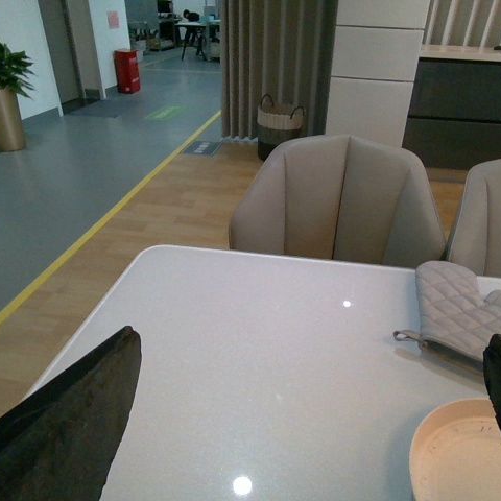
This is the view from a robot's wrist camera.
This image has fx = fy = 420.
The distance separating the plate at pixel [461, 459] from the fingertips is 431mm.
